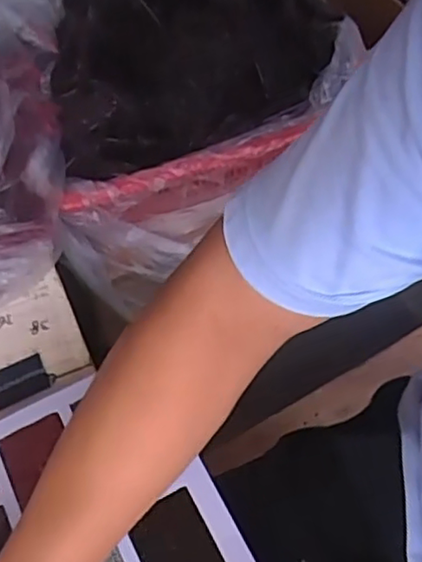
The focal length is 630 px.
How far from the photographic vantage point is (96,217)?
2.435 ft

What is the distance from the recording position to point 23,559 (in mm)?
343

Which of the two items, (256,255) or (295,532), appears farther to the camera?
(295,532)

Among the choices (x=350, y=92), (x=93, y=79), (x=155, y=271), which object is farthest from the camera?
(x=155, y=271)

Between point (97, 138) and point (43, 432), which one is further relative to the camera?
point (97, 138)

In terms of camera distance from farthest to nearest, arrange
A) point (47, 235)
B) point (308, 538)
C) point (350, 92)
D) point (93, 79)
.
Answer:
point (93, 79) > point (47, 235) > point (308, 538) > point (350, 92)

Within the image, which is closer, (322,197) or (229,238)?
(322,197)

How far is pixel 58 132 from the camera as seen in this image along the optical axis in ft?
2.55

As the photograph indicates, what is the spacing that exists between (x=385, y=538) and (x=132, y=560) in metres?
0.18

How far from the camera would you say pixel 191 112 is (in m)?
0.75

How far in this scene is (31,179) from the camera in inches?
27.65

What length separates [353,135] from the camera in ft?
0.98

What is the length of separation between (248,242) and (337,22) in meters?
0.60

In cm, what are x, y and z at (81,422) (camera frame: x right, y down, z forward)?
(-7.8, 8.5, 37.6)

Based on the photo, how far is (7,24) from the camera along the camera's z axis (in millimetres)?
722

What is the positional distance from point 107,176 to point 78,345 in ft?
0.72

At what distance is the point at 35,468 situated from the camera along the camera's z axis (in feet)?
1.63

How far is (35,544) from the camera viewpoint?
1.131 feet

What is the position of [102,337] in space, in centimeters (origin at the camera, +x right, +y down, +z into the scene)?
(-15.1, 7.8, 86.7)

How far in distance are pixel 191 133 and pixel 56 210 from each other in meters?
0.19

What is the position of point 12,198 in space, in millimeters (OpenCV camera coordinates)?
(-213, -88, 665)

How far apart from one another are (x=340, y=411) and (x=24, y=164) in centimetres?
76.2

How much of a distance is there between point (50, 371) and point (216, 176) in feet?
1.05
